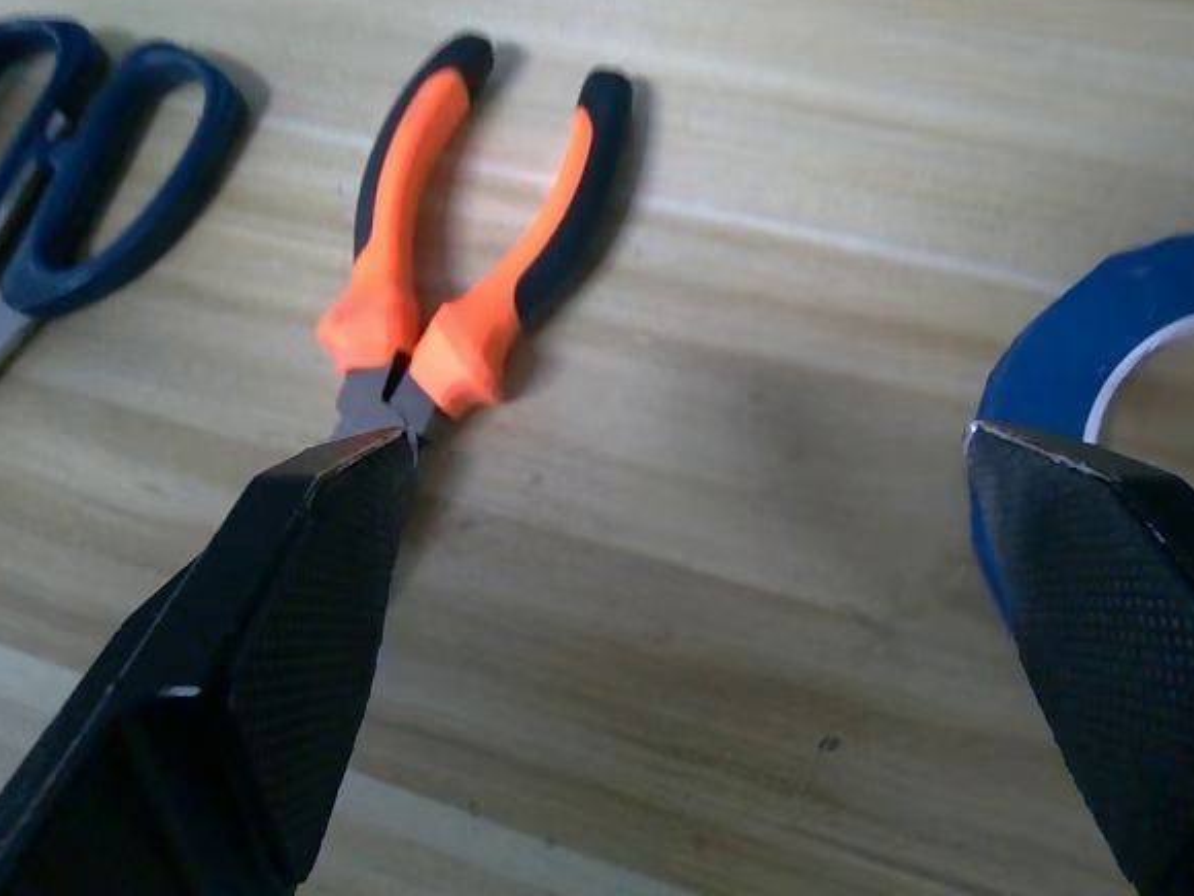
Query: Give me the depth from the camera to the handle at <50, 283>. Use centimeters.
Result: 18.9 cm
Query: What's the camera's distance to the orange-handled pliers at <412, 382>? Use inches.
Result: 6.6 in
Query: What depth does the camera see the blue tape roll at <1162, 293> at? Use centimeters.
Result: 16.8 cm
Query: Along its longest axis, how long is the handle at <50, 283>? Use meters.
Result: 0.075 m
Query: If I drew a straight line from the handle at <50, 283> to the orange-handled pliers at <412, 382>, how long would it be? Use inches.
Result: 3.8 in
